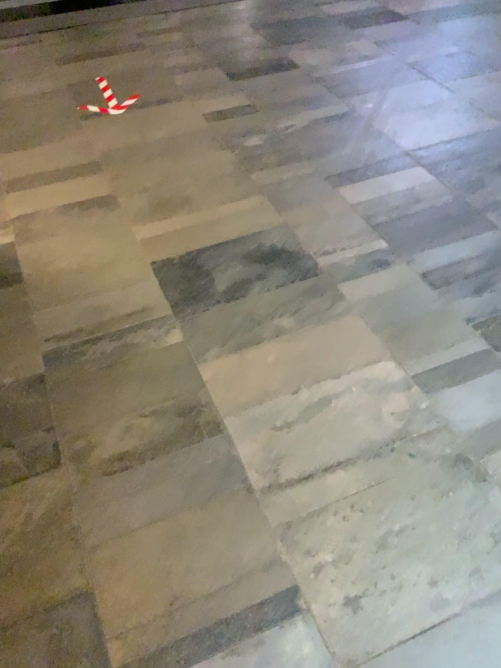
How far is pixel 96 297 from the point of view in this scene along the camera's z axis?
6.68 ft

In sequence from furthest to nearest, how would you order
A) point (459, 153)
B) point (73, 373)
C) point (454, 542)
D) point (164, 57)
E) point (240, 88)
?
point (164, 57) → point (240, 88) → point (459, 153) → point (73, 373) → point (454, 542)

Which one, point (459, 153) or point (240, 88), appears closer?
point (459, 153)

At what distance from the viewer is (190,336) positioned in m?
1.89

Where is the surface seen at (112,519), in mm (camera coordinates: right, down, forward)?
(-358, 502, 1448)

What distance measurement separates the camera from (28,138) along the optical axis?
290cm

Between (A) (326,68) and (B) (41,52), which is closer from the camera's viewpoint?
(A) (326,68)

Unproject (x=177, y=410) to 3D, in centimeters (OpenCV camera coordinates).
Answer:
(-22, 25, 169)

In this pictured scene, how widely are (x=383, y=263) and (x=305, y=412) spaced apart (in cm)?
77

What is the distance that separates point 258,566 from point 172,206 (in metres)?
1.59

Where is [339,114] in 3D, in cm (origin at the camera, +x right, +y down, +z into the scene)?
(49, -115, 301)

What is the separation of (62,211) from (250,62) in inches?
69.5

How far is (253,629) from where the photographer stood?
4.14 feet

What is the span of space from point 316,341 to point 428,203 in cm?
97

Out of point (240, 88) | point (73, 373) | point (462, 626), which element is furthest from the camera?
point (240, 88)

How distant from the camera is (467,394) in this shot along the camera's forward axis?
5.49 feet

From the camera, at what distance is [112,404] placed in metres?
1.70

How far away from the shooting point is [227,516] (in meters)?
1.44

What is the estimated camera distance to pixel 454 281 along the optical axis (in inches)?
80.4

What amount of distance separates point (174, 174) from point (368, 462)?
5.45 ft

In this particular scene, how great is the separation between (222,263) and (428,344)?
2.70 feet

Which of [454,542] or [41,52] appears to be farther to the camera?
[41,52]

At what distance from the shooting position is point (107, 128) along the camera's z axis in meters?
2.96
